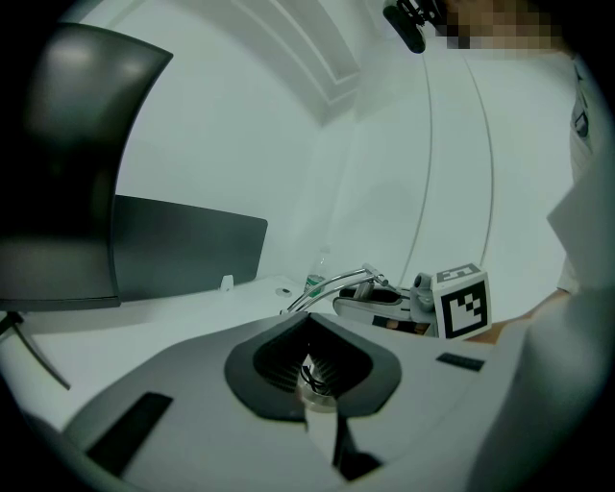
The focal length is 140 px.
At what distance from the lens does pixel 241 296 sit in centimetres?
43.8

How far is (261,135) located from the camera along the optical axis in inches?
16.32

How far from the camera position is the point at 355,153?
64.8 cm

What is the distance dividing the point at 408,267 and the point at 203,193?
0.76 m

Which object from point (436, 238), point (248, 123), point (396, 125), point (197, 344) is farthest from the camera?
point (396, 125)

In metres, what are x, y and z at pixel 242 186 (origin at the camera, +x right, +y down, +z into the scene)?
(-0.212, -0.189, 0.430)

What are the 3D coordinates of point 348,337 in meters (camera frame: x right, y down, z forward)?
(0.022, 0.051, 0.070)

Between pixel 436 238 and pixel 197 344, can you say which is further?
pixel 436 238

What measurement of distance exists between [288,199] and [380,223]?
41.5cm

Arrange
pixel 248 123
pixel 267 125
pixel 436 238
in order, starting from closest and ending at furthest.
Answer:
pixel 248 123
pixel 267 125
pixel 436 238

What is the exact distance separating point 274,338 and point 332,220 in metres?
0.68

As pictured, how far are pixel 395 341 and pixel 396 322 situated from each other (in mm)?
116

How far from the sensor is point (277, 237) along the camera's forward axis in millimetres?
636

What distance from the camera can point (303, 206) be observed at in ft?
2.29

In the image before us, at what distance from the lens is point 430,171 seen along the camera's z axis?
0.47 meters

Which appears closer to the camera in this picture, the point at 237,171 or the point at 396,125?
the point at 237,171

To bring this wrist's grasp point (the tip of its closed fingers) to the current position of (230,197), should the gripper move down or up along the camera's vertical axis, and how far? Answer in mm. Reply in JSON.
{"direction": "up", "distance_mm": 201}

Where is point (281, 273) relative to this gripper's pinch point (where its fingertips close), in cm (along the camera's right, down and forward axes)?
(-14.5, 9.3, 61.6)

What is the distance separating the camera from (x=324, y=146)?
25.42 inches

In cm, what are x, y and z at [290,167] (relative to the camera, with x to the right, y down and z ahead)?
(-7.3, -32.8, 57.0)

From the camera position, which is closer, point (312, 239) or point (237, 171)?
point (237, 171)

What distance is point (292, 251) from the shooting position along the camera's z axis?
72.4 cm

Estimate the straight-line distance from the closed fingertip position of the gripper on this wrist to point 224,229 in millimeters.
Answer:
373

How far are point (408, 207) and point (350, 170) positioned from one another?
33.0 cm

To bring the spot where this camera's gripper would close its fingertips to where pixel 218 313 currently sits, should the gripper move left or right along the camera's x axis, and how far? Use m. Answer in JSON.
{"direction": "left", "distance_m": 0.244}

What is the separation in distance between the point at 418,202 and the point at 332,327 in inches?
25.56

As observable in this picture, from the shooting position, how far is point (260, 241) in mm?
506
